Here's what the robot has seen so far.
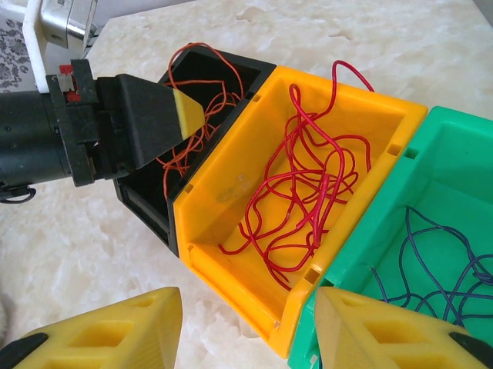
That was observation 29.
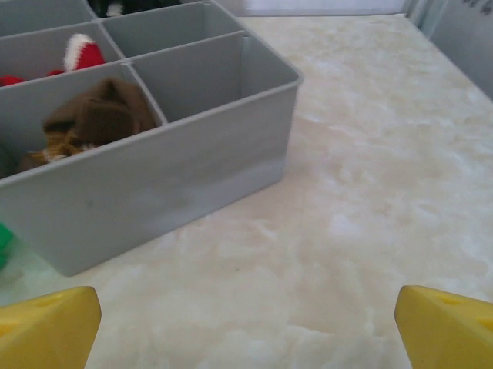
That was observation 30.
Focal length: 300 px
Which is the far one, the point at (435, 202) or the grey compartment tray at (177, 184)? point at (435, 202)
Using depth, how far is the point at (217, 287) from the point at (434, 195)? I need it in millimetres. 165
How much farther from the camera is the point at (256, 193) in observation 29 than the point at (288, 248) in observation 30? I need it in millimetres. 86
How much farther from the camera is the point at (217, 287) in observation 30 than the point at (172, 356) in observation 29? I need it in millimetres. 85
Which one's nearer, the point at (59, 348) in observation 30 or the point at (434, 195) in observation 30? point at (59, 348) in observation 30
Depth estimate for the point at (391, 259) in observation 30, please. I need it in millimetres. 182
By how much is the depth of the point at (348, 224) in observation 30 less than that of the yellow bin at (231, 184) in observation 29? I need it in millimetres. 53
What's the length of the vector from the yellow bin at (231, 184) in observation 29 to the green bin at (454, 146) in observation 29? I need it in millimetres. 156
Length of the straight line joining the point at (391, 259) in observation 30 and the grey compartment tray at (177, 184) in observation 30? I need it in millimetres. 134
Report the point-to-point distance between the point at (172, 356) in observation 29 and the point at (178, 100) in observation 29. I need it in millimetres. 162
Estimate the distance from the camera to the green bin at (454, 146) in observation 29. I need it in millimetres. 176
